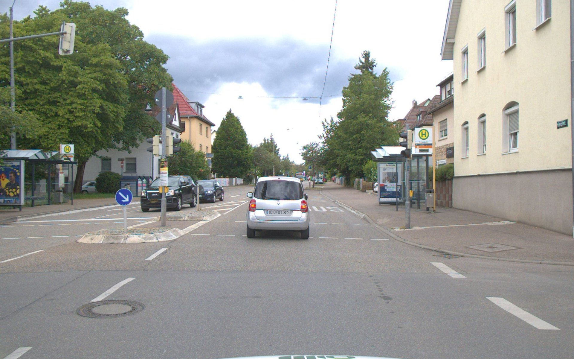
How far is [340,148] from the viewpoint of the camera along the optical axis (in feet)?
190

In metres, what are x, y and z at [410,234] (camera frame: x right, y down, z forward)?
(3.36, 1.57, 13.64)

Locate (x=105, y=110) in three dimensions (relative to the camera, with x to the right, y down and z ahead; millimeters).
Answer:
(-13625, -4563, 35222)

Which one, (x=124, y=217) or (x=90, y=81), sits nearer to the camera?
(x=124, y=217)

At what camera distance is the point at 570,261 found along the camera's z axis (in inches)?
366

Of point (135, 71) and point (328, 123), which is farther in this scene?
point (328, 123)

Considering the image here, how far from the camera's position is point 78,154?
3485 centimetres

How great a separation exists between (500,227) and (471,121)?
6.93 meters

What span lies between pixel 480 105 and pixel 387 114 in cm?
3748

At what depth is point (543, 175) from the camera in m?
13.3

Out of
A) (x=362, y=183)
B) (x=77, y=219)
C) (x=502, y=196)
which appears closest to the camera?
(x=502, y=196)

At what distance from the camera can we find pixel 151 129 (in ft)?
150

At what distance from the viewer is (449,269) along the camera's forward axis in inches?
346

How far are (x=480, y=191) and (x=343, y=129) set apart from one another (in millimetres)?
41949

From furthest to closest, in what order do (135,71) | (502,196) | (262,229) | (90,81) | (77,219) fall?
(135,71) > (90,81) > (77,219) > (502,196) > (262,229)

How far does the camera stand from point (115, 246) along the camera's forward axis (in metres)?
11.1

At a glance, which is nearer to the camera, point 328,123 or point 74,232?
point 74,232

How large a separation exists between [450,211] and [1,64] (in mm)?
28502

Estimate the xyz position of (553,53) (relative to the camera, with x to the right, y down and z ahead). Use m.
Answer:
(6.96, -3.12, 12.83)

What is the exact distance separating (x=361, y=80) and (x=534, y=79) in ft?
158

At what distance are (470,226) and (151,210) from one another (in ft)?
51.8

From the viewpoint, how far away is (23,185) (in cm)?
2271

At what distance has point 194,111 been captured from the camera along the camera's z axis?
67.6 metres
